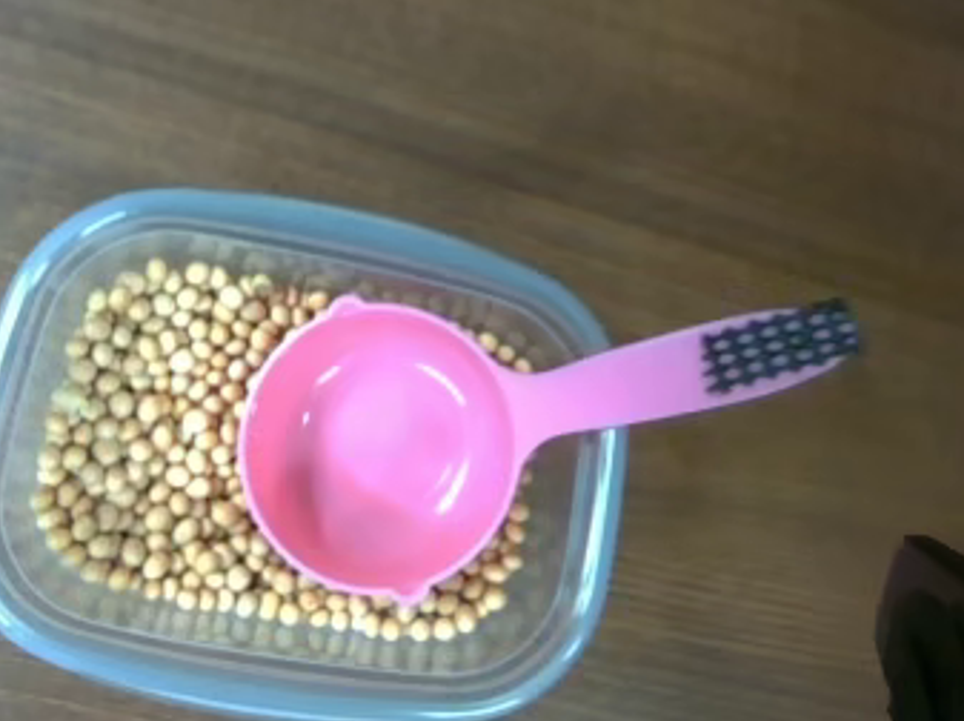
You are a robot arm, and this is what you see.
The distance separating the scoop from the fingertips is 17.4 cm.
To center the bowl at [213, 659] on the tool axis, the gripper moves 5.3 cm left and 10.8 cm down.
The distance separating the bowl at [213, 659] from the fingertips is 14.7 cm.
